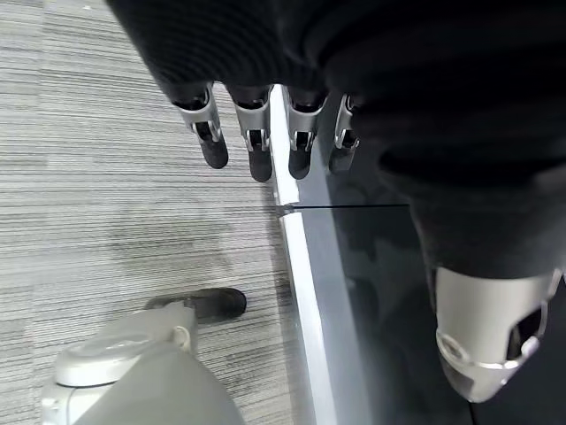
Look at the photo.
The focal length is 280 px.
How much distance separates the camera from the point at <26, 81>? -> 50.7 centimeters
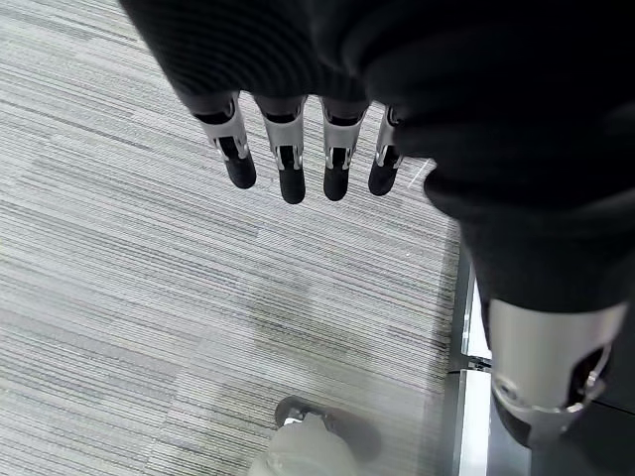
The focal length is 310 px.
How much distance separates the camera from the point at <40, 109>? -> 64.8 centimeters
